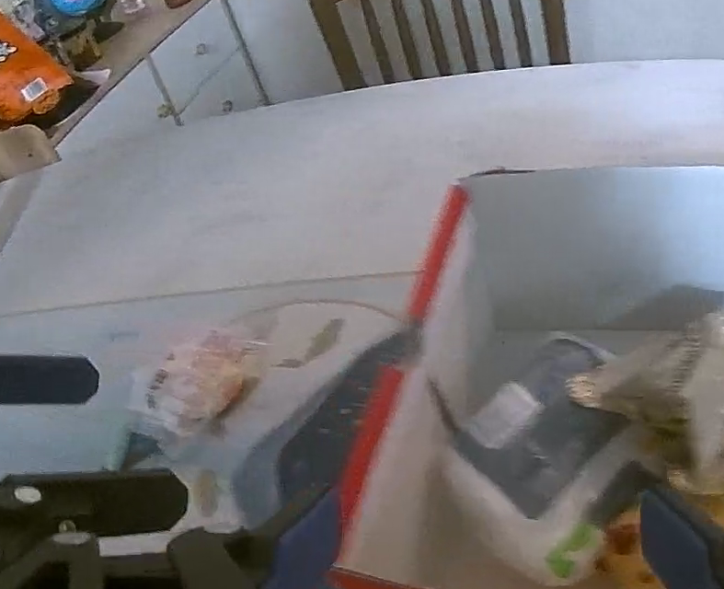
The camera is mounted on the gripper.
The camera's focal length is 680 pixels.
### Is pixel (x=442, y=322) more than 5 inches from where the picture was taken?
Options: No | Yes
Yes

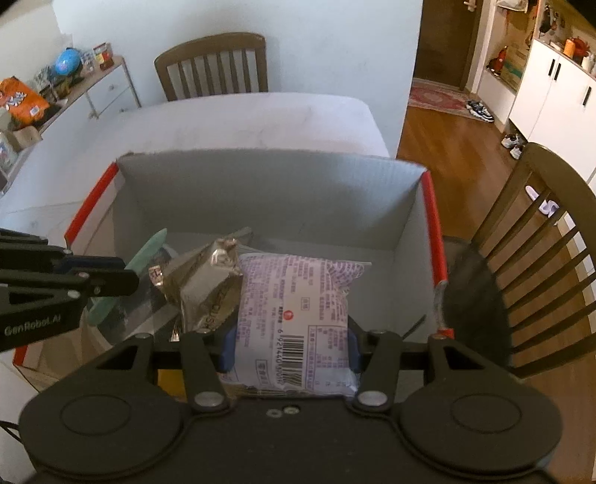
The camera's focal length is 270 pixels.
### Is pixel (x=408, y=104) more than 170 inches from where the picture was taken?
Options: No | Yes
No

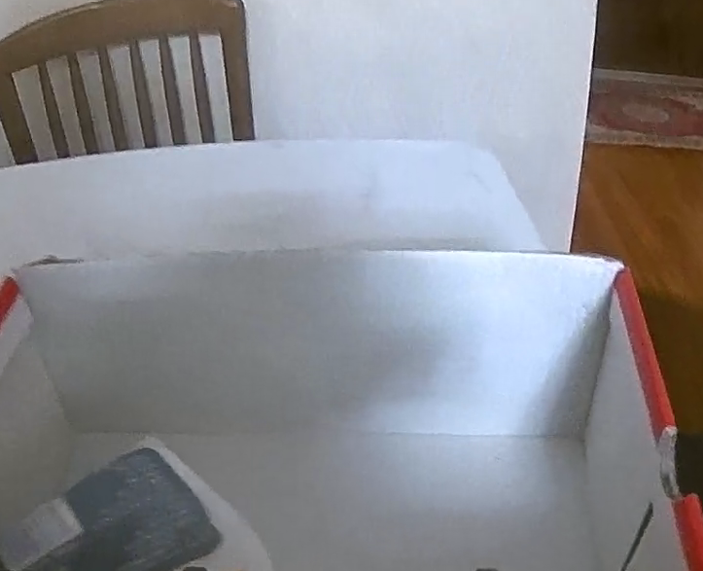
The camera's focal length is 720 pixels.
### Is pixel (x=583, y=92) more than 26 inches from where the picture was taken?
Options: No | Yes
Yes

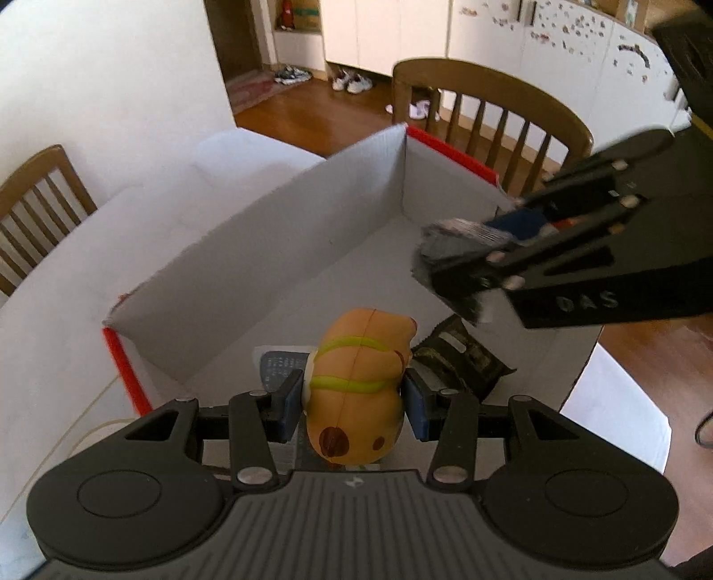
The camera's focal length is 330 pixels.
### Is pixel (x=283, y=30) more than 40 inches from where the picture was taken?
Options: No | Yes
Yes

